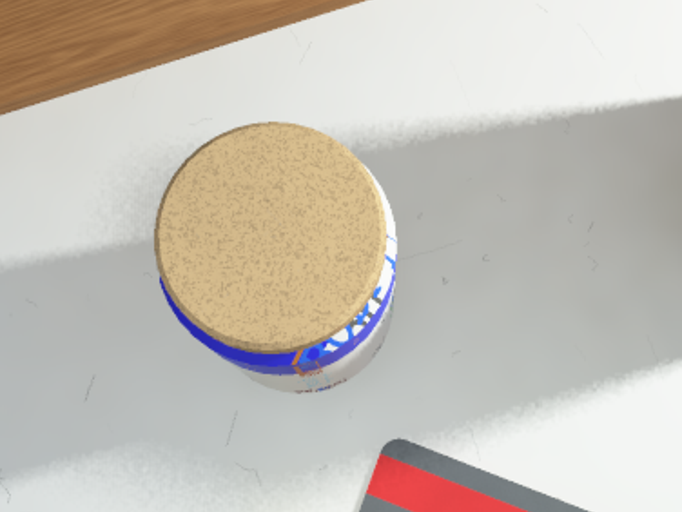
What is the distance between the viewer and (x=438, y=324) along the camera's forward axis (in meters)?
0.48

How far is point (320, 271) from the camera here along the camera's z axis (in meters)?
0.34

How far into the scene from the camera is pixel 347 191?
13.65 inches

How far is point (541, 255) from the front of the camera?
0.49m

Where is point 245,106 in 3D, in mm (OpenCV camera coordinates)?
(-45, -71, 506)

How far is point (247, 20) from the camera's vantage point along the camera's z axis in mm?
502

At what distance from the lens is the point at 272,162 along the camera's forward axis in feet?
1.15

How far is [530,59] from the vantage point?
0.51 metres

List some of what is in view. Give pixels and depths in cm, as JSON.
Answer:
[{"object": "jar", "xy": [280, 255], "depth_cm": 34.3}]

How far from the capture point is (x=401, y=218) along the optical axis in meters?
0.49
